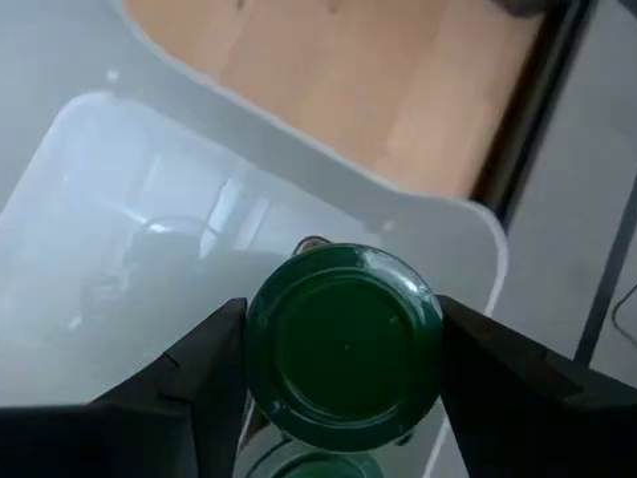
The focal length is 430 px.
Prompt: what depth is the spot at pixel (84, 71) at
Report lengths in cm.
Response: 19.3

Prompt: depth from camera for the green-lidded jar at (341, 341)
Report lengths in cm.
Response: 9.0

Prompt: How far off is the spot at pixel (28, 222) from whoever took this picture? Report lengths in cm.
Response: 18.4

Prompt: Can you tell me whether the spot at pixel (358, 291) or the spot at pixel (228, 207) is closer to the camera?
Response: spot at pixel (358, 291)

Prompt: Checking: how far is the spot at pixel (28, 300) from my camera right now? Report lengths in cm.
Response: 18.3

